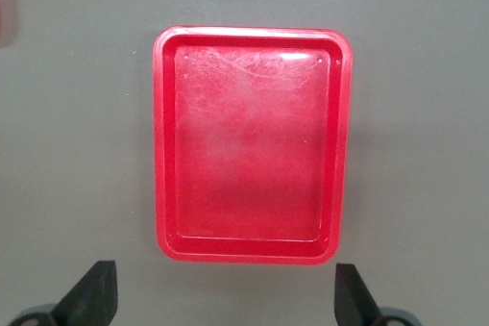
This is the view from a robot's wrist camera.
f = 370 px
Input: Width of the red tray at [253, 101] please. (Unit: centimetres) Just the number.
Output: 26.1
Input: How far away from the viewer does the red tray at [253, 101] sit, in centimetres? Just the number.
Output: 52.8
